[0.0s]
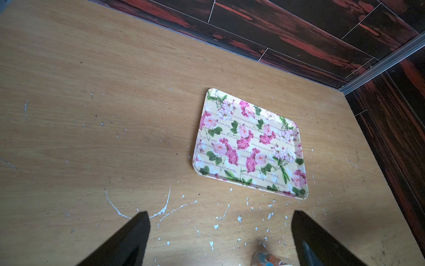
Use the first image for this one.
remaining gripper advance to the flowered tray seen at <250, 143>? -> 10.1 inches.
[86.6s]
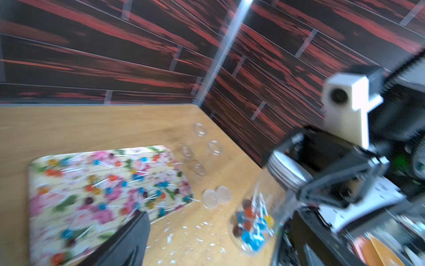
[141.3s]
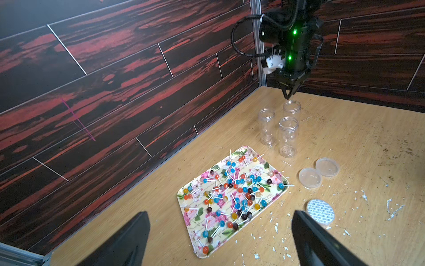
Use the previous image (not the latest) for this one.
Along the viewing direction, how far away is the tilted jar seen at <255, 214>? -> 7.4 inches.
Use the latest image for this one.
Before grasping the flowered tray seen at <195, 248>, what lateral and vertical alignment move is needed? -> 2.2 inches to the left and 12.3 inches down.
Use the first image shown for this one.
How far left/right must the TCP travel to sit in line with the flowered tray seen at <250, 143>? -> 3.2 inches to the right.
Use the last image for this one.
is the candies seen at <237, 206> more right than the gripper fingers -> Yes.
